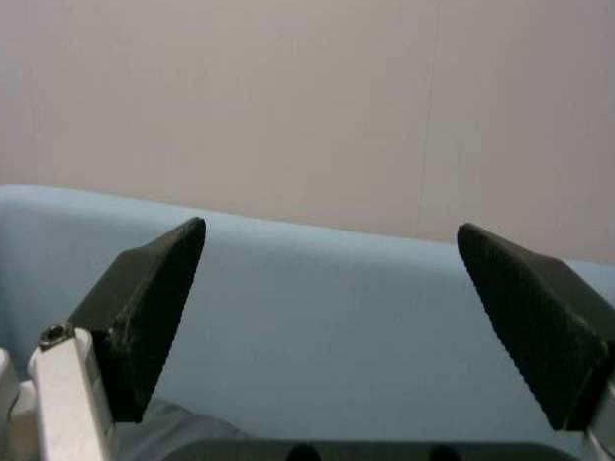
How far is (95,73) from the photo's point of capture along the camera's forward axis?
56.0 cm

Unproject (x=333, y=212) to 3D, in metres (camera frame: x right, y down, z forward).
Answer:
(0.038, -0.020, 0.482)

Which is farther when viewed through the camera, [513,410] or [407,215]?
[407,215]

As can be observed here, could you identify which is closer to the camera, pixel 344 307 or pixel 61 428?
pixel 61 428

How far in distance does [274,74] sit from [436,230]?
0.30 m

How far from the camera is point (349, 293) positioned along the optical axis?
361 millimetres

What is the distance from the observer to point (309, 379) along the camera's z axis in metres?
0.37

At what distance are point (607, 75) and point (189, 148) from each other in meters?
0.58

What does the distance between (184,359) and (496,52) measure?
0.51m

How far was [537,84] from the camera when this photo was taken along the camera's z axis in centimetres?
41.5

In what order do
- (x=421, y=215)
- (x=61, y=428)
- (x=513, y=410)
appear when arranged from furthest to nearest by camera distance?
(x=421, y=215) → (x=513, y=410) → (x=61, y=428)

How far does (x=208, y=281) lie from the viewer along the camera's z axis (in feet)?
1.33

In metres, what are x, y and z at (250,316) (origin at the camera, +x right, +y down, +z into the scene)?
(-0.070, 0.079, 0.391)

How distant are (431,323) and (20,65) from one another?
0.77m

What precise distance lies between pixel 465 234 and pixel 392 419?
0.929 feet

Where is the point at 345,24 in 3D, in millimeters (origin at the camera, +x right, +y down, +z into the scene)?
(54, -224, 465)

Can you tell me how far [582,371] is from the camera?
0.242 ft

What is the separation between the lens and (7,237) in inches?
19.54

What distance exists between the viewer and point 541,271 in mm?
90

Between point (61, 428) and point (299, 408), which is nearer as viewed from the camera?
point (61, 428)

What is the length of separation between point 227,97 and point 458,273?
388mm

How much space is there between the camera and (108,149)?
1.872 ft

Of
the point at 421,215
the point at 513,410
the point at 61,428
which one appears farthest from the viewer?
the point at 421,215
